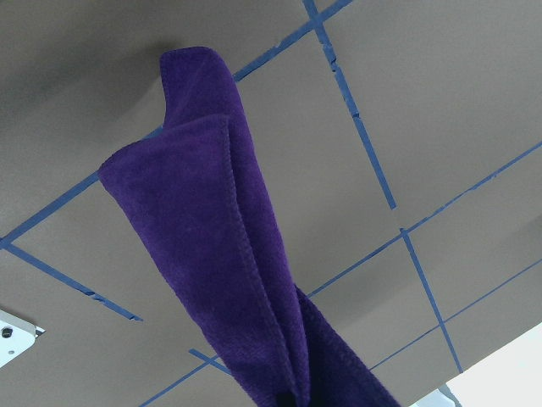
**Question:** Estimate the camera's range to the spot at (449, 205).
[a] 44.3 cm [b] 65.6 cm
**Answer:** [b]

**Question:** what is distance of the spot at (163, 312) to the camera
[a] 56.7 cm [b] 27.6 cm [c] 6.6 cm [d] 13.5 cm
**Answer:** [a]

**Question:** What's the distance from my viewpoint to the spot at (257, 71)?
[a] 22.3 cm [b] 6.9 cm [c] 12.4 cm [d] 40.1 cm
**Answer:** [d]

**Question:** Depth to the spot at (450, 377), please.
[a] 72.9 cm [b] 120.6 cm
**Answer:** [b]

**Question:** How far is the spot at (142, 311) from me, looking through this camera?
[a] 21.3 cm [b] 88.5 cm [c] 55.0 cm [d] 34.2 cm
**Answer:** [c]

